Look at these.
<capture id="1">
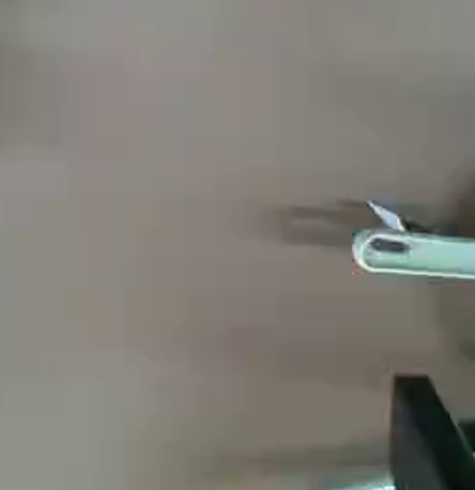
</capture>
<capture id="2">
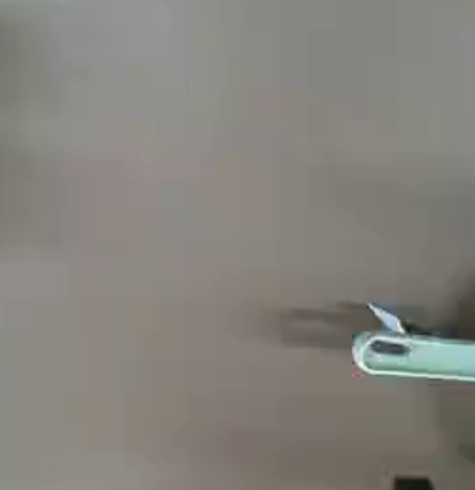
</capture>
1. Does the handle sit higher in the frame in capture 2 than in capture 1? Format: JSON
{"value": "no"}
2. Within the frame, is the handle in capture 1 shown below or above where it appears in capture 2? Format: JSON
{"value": "above"}
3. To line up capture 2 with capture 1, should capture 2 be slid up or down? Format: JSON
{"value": "up"}
